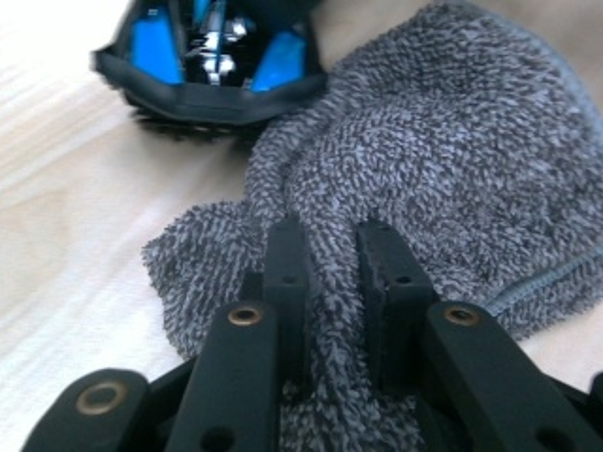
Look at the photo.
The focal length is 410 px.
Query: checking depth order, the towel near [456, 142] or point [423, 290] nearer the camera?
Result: Point [423, 290]
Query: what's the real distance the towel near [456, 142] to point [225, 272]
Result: 6.5 centimeters
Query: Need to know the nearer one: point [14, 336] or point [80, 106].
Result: Point [14, 336]
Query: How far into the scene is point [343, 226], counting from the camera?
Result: 9.5 centimeters
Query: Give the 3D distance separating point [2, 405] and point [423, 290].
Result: 11.4 centimeters
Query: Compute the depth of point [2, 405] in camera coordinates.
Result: 10.7 centimeters
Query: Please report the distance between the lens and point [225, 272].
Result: 9.7 centimeters
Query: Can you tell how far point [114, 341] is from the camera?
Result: 11.7 centimeters
